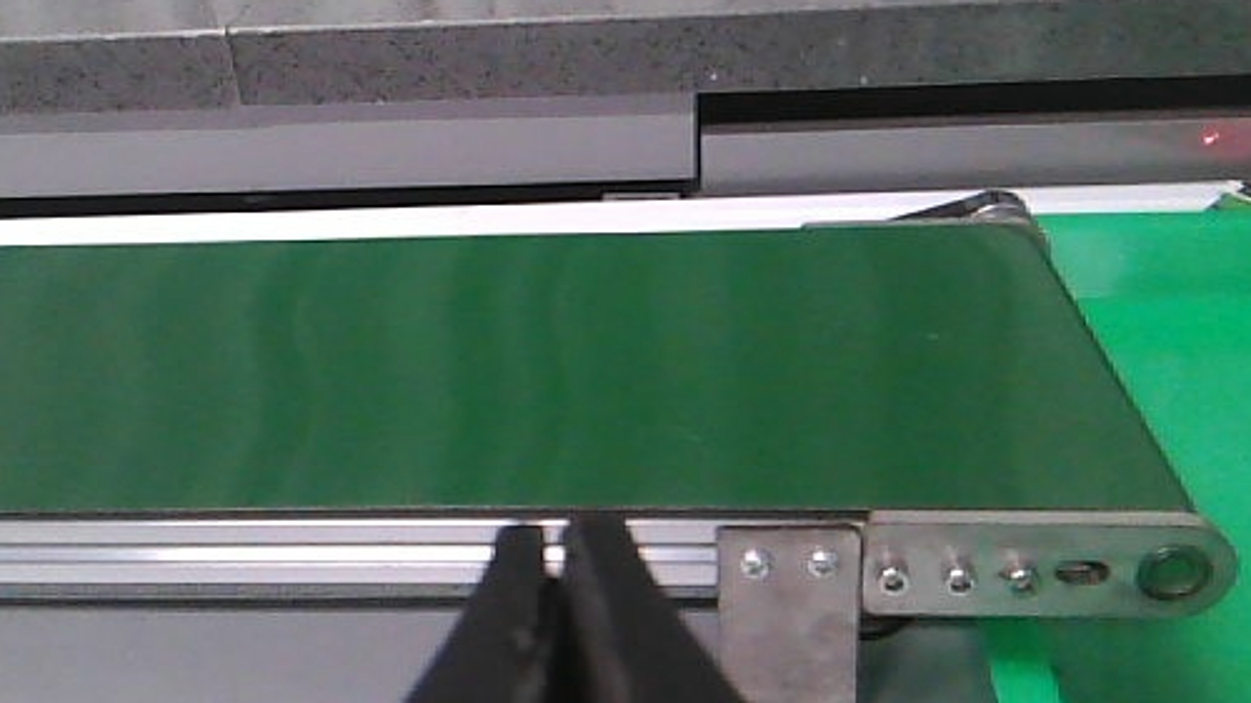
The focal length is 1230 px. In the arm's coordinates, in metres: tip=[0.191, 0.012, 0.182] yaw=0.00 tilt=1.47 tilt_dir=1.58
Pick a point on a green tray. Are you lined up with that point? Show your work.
Green tray: at (1234, 384)
Spot straight below the gripper: below the image
Error right in the image ≈ 0.227 m
Error up in the image ≈ 0.287 m
Image right, in the arm's axes = (cos(yaw), sin(yaw)) = (cos(0.00), sin(0.00)) = (1.000, 0.000)
Image up, in the arm's axes = (-sin(yaw), cos(yaw)) = (0.000, 1.000)
Move = error right × image right + error up × image up = 0.227 × (1.000, 0.000) + 0.287 × (0.000, 1.000) = (0.227, 0.287) m
Goal = tip + move = (0.191, 0.012) + (0.227, 0.287) = (0.418, 0.299) m
Distance to move = √(0.227² + 0.287²) = 0.366 m
Lined up (within 0.02 m)? 0.366 ≥ 0.02, so no
